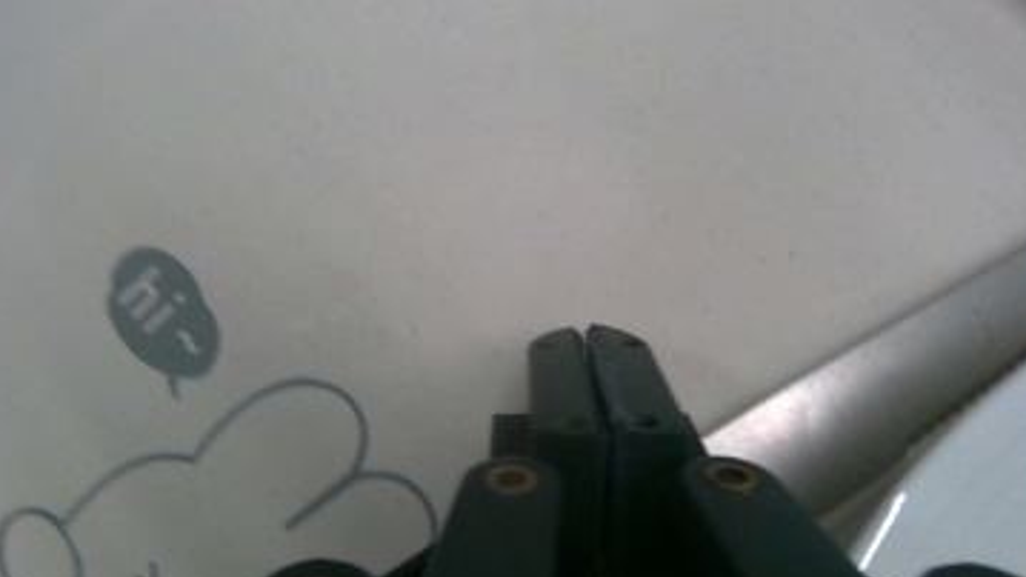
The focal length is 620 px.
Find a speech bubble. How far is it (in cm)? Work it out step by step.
Pixel: (161, 318)
Endpoints: (129, 349), (196, 282)
Size in the image = √((196 - 129)² + (349 - 282)²) = 95 px
Actual size ≈ 1.8 cm
Depth = focal length × actual size / size in the image = 620 × 1.8 / 95 = 11.7 cm
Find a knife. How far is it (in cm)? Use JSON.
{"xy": [830, 432], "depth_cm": 10.8}
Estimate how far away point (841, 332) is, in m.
0.114
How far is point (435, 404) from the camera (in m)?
0.116
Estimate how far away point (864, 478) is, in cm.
10.7
